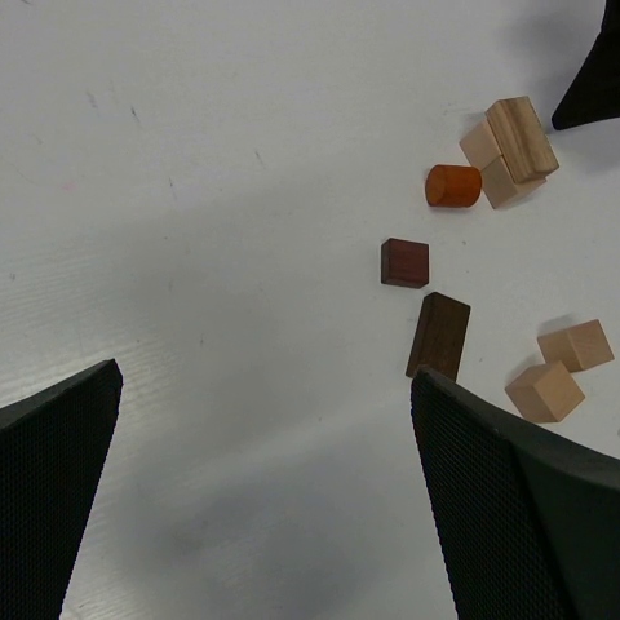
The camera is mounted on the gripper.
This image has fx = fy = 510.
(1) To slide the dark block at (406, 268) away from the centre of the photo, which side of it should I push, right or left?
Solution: left
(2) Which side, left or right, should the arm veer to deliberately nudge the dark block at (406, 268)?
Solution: right
